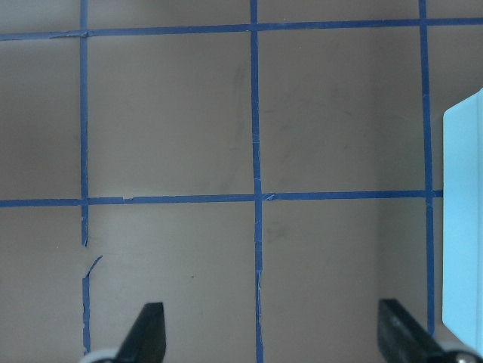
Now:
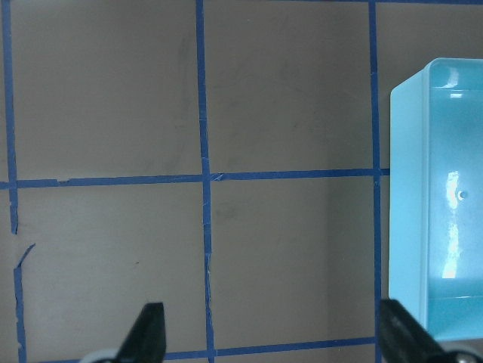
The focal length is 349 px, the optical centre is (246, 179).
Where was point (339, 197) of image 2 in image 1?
[391, 219]
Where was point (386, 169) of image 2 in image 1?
[439, 191]
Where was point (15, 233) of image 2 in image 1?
[85, 245]
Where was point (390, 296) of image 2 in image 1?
[444, 321]
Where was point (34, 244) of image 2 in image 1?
[101, 256]
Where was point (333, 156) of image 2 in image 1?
[384, 178]
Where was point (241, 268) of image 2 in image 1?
[291, 286]
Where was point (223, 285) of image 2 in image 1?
[273, 302]
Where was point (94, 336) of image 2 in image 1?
hidden
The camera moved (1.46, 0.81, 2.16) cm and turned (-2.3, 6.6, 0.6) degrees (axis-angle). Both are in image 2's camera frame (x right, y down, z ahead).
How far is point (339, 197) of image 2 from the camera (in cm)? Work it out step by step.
In image 1: (391, 219)
Lens distortion: small
Without the rotation = (391, 219) rotated by (2.3, -6.6, -0.6) degrees = (346, 202)
Shift in x = 346 - 339 = 7 px, too small to triangulate
Depth by eye: about 48.9 cm
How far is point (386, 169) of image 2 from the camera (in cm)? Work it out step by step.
In image 1: (439, 191)
Lens distortion: small
Without the rotation = (439, 191) rotated by (2.3, -6.6, -0.6) degrees = (389, 175)
Shift in y = 175 - 169 = 6 px, too small to triangulate
Depth by eye: about 49.3 cm
